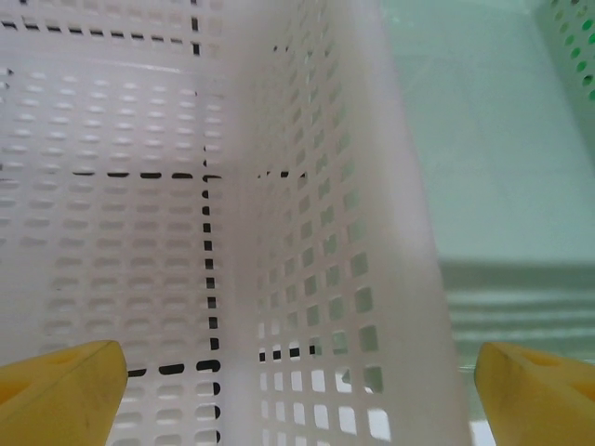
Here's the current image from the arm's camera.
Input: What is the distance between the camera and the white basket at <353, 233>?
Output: 111 mm
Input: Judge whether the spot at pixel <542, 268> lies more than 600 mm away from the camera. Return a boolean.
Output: false
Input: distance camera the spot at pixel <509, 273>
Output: 228 mm
